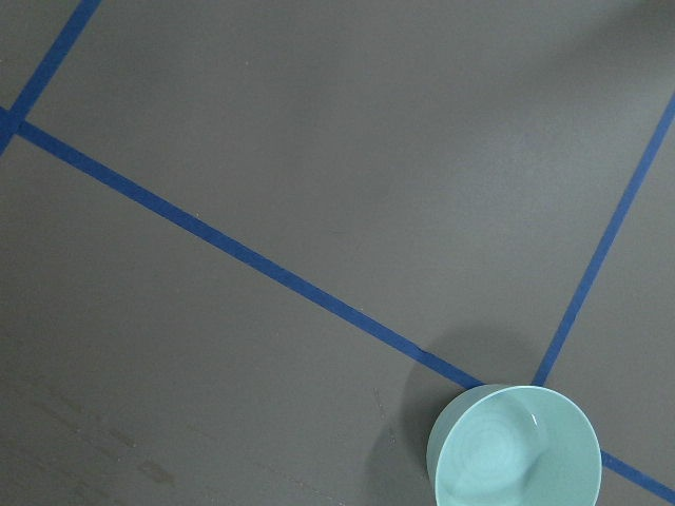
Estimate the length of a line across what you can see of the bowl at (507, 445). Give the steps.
Actual size ≈ 11.4 cm
Edges: (428, 445), (598, 445)
Apparent size = 598 - 428 = 170 px
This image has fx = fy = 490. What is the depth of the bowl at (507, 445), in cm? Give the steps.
Distance from the camera = focal length · actual size / apparent size = 490 · 11.4 / 170 = 32.9 cm
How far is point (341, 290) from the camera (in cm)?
34.1
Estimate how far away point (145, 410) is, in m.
0.318
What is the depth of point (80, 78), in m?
0.310
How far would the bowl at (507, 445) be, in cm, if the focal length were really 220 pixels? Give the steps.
Distance from the camera = focal length · actual size / apparent size = 220 · 11.4 / 170 = 14.8 cm
